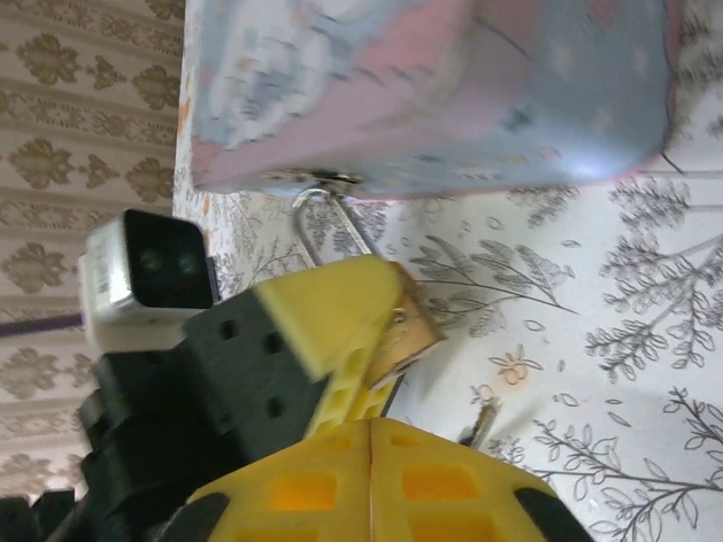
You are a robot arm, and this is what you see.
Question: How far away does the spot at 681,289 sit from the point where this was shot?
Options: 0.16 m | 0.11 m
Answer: 0.11 m

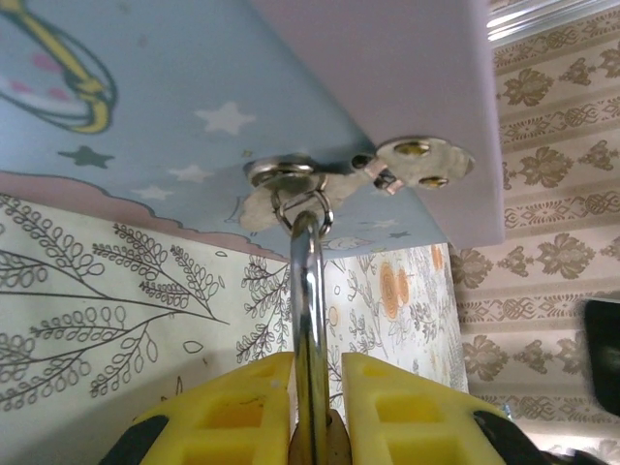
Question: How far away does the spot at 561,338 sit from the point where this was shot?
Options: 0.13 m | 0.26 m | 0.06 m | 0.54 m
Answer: 0.54 m

